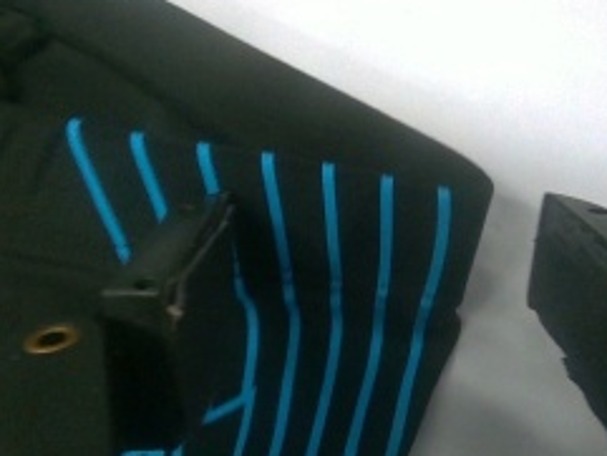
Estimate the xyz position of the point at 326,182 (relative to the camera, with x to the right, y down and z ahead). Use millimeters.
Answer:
(4, -7, 85)

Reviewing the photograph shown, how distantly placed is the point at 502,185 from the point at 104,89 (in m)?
0.10

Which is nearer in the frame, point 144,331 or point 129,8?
point 144,331

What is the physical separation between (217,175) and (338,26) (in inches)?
3.42

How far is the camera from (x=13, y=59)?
16.7 cm

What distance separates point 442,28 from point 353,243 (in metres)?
0.09

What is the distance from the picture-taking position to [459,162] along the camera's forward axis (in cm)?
10.1

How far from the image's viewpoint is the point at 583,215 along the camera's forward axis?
83 millimetres

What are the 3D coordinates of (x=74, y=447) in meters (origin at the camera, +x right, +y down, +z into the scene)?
(-0.022, 0.021, 0.055)

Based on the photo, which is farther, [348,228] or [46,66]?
[46,66]

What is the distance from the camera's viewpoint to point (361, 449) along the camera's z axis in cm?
8.7

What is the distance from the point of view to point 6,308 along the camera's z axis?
111 mm

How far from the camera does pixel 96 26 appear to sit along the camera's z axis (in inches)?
6.07

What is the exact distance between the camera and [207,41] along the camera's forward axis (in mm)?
130

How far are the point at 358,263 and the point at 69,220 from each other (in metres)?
0.07

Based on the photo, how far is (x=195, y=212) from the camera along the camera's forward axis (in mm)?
89

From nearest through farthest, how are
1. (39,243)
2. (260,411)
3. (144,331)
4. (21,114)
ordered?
(144,331) < (260,411) < (39,243) < (21,114)

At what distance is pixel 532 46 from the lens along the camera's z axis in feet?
0.46

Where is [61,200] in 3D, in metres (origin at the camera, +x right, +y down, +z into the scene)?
(-0.054, -0.006, 0.124)

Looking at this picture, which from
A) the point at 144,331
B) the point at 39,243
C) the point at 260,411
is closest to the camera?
the point at 144,331

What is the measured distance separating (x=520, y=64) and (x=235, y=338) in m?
0.10
